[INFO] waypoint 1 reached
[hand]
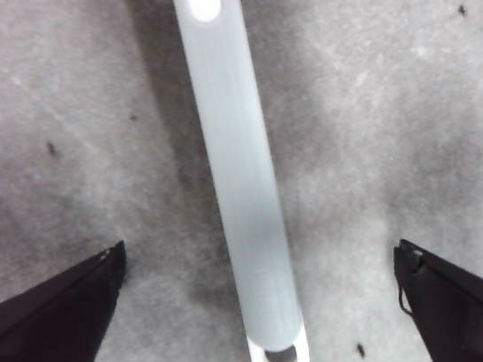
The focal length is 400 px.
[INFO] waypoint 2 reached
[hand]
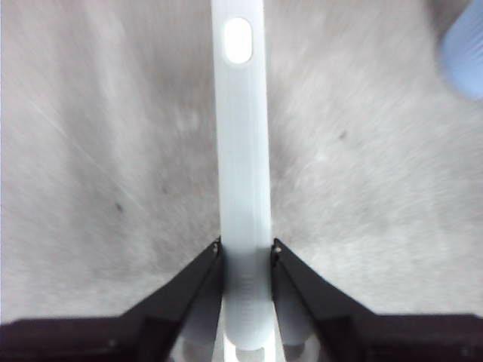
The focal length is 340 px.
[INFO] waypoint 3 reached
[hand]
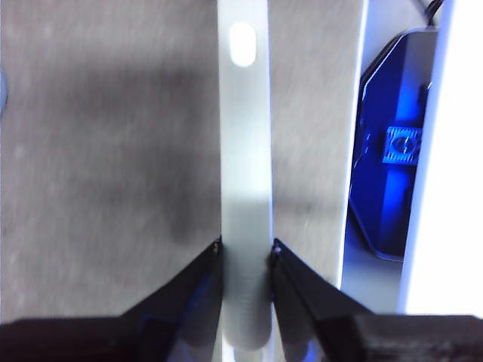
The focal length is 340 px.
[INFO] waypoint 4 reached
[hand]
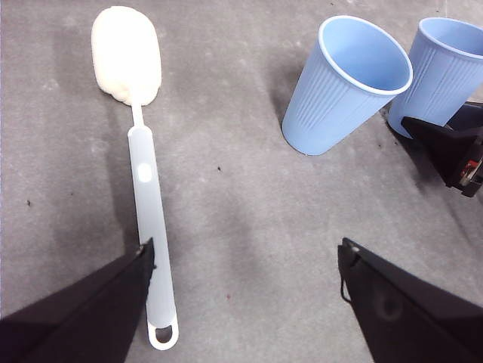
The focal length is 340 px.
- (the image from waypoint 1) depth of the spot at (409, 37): 134 millimeters
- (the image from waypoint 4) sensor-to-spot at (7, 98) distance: 278 millimeters
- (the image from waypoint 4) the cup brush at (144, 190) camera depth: 255 millimeters
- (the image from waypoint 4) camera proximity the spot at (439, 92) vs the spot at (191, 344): The spot at (191, 344)
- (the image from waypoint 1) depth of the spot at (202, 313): 137 millimeters
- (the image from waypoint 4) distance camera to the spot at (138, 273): 113 millimeters
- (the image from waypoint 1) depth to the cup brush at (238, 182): 118 millimeters
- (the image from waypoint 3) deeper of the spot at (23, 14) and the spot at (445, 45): The spot at (23, 14)
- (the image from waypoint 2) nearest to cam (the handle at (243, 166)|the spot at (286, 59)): The handle at (243, 166)
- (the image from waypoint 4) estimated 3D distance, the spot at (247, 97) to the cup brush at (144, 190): 161 millimeters
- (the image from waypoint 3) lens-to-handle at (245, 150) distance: 116 millimeters
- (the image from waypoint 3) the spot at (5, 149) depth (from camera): 267 millimeters
